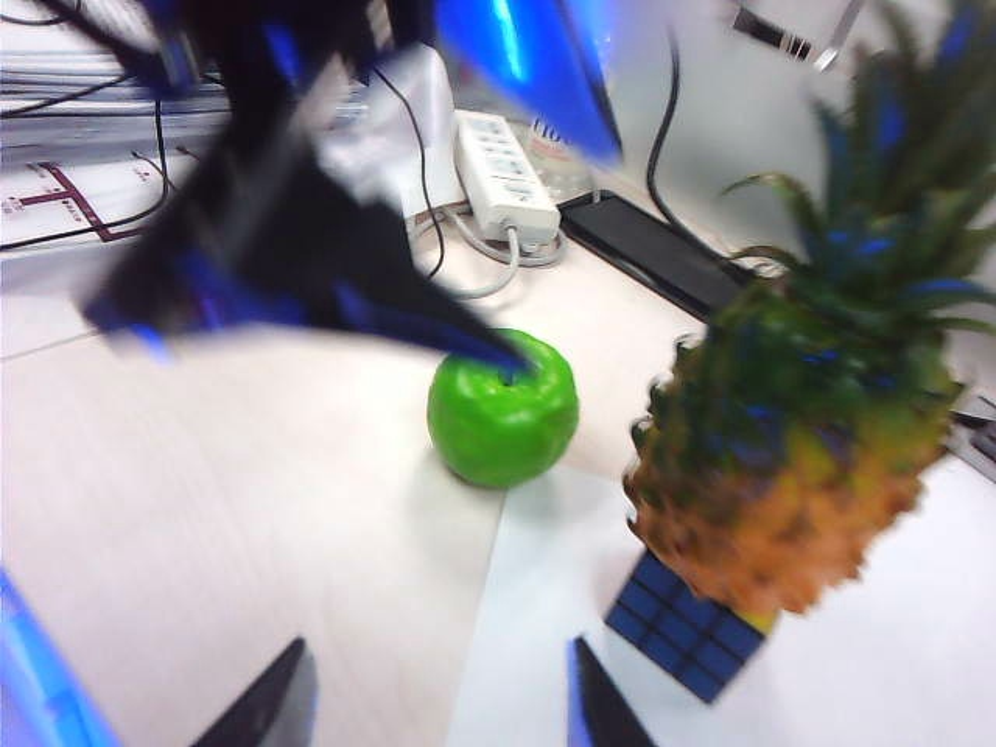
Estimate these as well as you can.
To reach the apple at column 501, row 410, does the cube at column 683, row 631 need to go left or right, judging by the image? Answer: left
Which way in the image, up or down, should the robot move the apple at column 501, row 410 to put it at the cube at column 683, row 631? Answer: down
